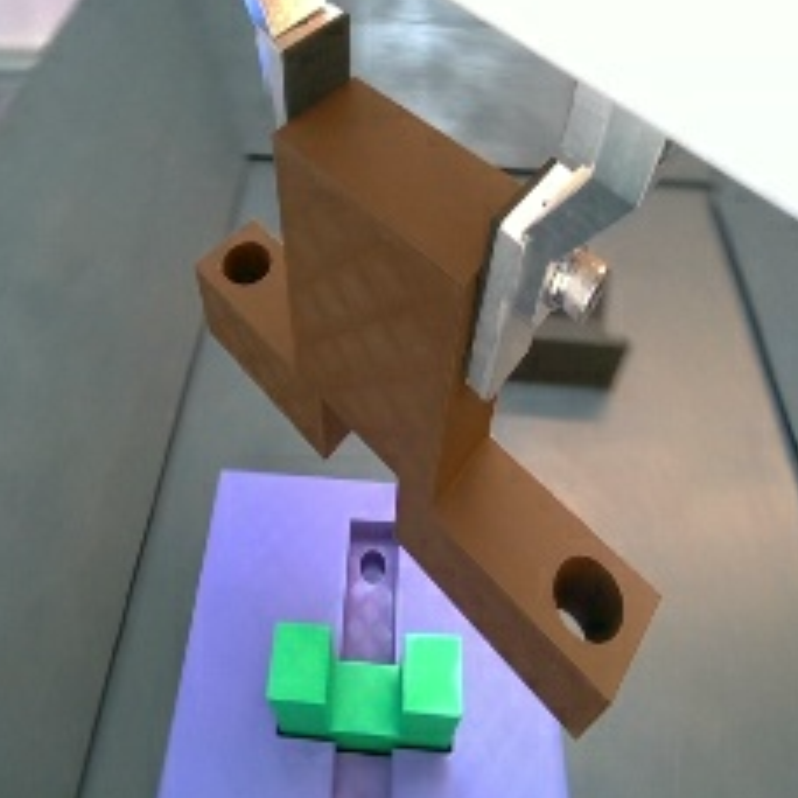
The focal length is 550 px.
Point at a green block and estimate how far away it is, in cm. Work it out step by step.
Position in the image: (302, 670)
Edges: (267, 680), (330, 680)
Size in pixels = 330 − 267 = 63 px
True size ≈ 3.3 cm
Distance from the camera = focal length × true size / size in pixels = 550 × 3.3 / 63 = 28.8 cm
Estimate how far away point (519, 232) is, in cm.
10.9
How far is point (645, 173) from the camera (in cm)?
9.3
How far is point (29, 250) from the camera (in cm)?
42.3
